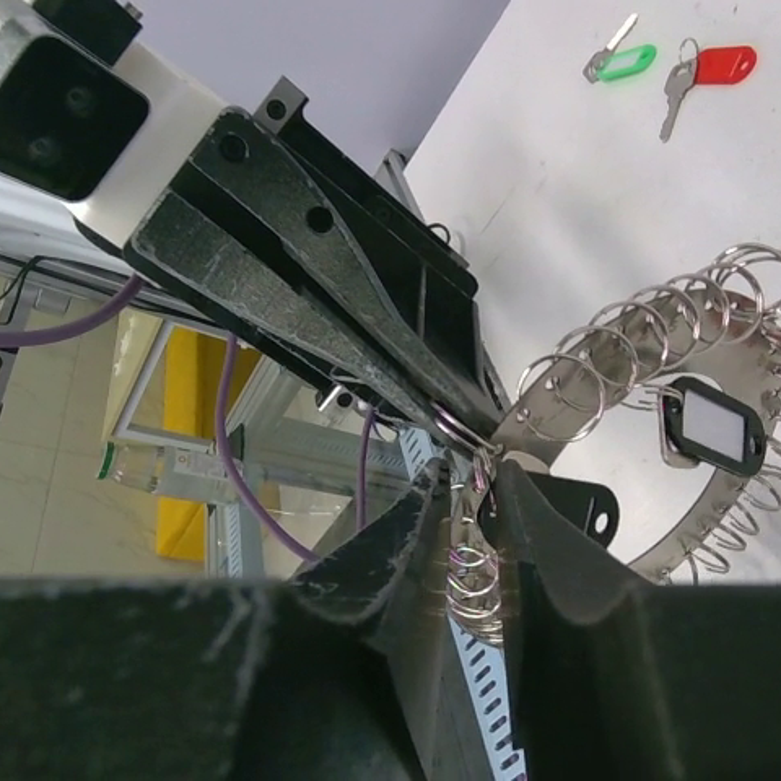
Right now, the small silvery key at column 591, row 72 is 42.7cm from the gripper tips.
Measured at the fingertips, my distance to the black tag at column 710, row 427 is 7.1cm.
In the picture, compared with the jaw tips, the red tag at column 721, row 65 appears higher.
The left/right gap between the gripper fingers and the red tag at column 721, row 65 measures 14.6cm to the right.
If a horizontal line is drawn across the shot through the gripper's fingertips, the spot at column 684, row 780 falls below it.
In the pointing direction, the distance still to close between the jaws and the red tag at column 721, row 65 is 30.9cm.
